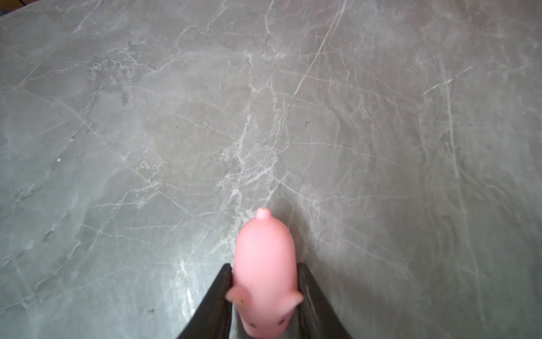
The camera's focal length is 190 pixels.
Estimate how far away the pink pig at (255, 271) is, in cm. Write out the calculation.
Physical size ≈ 2.8 cm
Edge pixels: (233, 267), (297, 280)
Size in pixels = √((297 - 233)² + (280 - 267)²) = 65 px
Distance = focal length · physical size / size in pixels = 190 · 2.8 / 65 = 8.2 cm
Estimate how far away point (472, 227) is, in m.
0.10
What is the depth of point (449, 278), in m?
0.09
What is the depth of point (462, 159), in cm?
11.1
